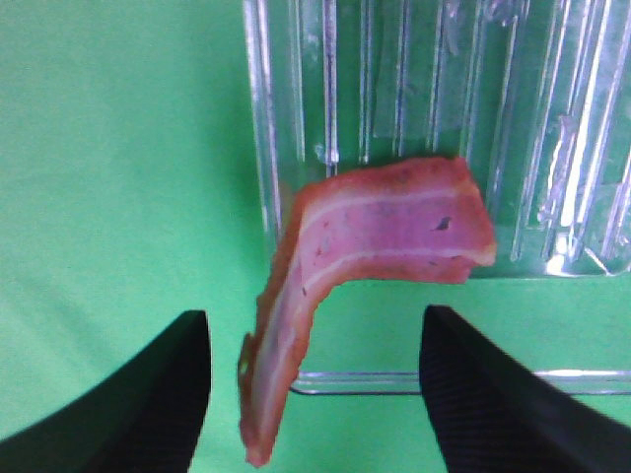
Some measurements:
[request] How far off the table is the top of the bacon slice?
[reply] 8.4 cm
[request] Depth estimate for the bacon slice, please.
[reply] 16.8 cm
